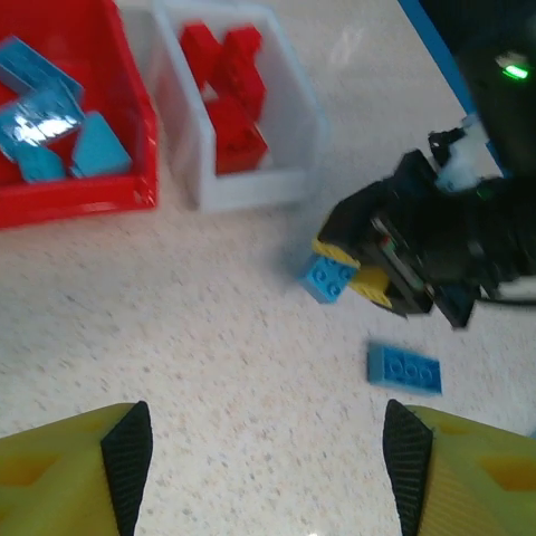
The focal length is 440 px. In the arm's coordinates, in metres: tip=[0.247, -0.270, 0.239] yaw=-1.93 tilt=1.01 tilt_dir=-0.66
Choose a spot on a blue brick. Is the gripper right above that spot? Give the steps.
Blue brick: pixel (325, 278)
Where the gripper would land: (118, 462)
Offset right in the picture ≈ 0.128 m
Offset up in the picture ≈ 0.132 m
Picture right, in the arm's axes = (cos(yaw), sin(yaw)) = (cos(-1.93), sin(-1.93)) = (-0.352, -0.936)
Picture up, in the arm's axes = (-sin(yaw), cos(yaw)) = (0.936, -0.352)
Move = offset right × picture right + offset up × picture up = 0.128 × (-0.352, -0.936) + 0.132 × (0.936, -0.352) = (0.078, -0.166) m
Target = tip + move = (0.247, -0.270) + (0.078, -0.166) = (0.325, -0.436) m
Length of the move = √(0.078² + (-0.166)²) = 0.183 m
Lined up (within 0.02 m)? 0.183 ≥ 0.02, so no
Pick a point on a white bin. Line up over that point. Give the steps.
White bin: pixel (293, 123)
Where the gripper would land: (118, 462)
Offset right in the picture ≈ 0.105 m
Offset up in the picture ≈ 0.288 m
Picture right, in the arm's axes = (cos(yaw), sin(yaw)) = (cos(-1.93), sin(-1.93)) = (-0.352, -0.936)
Picture up, in the arm's axes = (-sin(yaw), cos(yaw)) = (0.936, -0.352)
Move = offset right × picture right + offset up × picture up = 0.105 × (-0.352, -0.936) + 0.288 × (0.936, -0.352) = (0.233, -0.200) m
Target = tip + move = (0.247, -0.270) + (0.233, -0.200) = (0.480, -0.470) m
Length of the move = √(0.233² + (-0.200)²) = 0.307 m
Lined up already (within 0.02 m)? 0.307 ≥ 0.02, so no
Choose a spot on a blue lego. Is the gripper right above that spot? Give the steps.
Blue lego: pixel (392, 367)
Where the gripper would land: (118, 462)
Offset right in the picture ≈ 0.214 m
Offset up in the picture ≈ 0.081 m
Picture right, in the arm's axes = (cos(yaw), sin(yaw)) = (cos(-1.93), sin(-1.93)) = (-0.352, -0.936)
Picture up, in the arm's axes = (-sin(yaw), cos(yaw)) = (0.936, -0.352)
Move = offset right × picture right + offset up × picture up = 0.214 × (-0.352, -0.936) + 0.081 × (0.936, -0.352) = (0.000, -0.229) m
Target = tip + move = (0.247, -0.270) + (0.000, -0.229) = (0.247, -0.499) m
Length of the move = √(0.000² + (-0.229)²) = 0.229 m
Lined up (within 0.02 m)? 0.229 ≥ 0.02, so no
